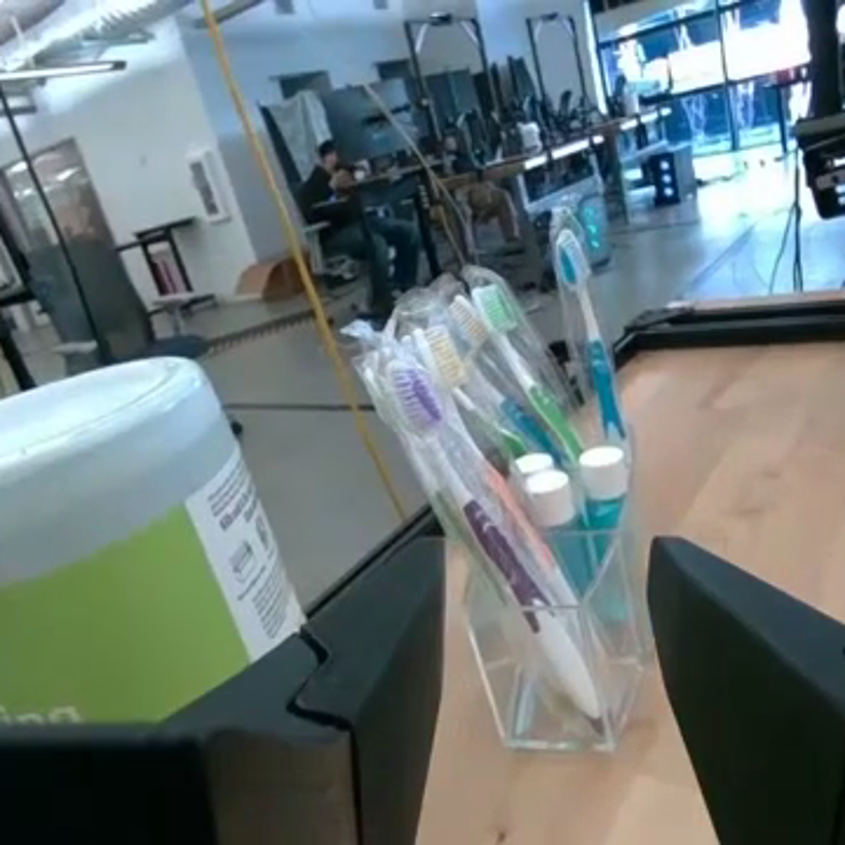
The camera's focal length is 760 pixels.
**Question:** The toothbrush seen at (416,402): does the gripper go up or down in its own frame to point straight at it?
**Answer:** Move the gripper down.

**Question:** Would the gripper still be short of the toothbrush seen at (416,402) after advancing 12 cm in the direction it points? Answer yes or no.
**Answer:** yes

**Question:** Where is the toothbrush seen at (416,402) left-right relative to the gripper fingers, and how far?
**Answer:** From here, 3.4 cm to the left.

